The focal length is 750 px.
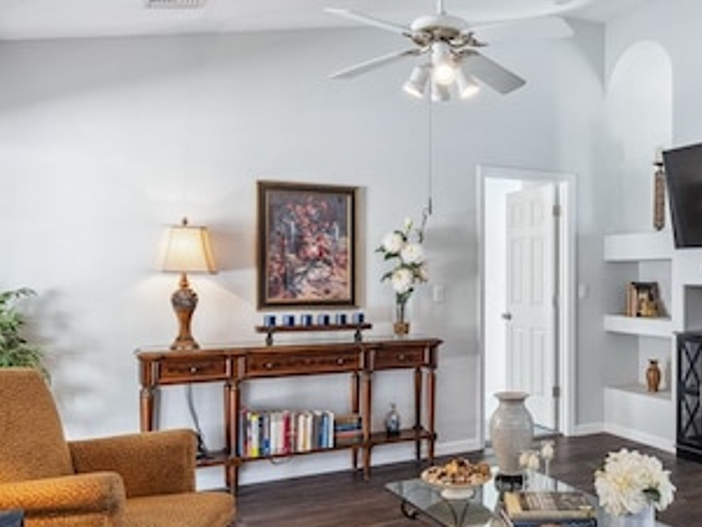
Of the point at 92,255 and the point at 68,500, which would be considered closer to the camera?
the point at 68,500

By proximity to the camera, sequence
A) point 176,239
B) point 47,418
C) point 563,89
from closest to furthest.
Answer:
point 47,418 < point 176,239 < point 563,89

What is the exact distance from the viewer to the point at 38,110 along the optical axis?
15.8 feet

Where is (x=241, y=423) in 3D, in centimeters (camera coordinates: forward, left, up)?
(489, 65, -100)

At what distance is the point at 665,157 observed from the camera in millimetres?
5088

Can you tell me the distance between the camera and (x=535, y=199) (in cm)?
621

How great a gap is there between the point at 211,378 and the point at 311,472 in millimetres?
1016

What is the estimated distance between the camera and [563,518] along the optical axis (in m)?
2.51

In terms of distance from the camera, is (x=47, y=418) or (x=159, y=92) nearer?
(x=47, y=418)

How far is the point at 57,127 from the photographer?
4.85 metres

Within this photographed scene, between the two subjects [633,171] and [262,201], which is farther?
[633,171]

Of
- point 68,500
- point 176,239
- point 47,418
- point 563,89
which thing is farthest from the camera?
point 563,89

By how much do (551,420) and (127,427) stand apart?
3233 millimetres

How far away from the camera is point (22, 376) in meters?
3.13

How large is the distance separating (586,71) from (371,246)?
2462 millimetres

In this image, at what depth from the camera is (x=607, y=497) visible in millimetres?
2254

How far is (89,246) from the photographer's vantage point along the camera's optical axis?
16.1 feet

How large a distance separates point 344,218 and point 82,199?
1.60 m

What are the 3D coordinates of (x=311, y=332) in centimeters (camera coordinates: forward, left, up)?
(522, 24, -47)

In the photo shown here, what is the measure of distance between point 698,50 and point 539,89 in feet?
4.24

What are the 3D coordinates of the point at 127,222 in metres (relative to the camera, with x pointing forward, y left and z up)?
(4.95, 1.32, 0.25)

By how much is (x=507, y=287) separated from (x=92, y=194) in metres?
3.46

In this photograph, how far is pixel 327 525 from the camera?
4116 mm
